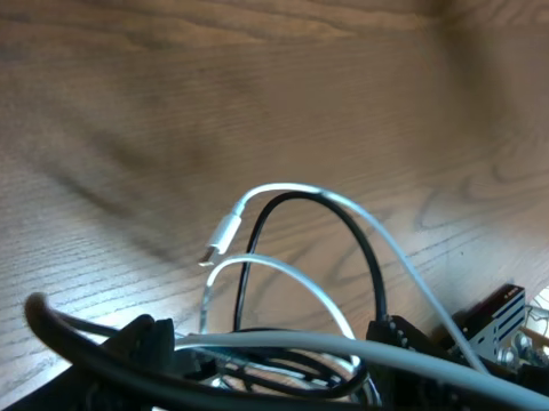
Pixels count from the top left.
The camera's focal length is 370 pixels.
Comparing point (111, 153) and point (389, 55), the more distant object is point (389, 55).
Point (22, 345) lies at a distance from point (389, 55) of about 39.2 cm.
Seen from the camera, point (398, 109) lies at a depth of 39.3 cm.
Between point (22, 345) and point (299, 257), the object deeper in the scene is point (299, 257).
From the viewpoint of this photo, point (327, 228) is 35.8 cm away.
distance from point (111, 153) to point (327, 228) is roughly 20.3 cm
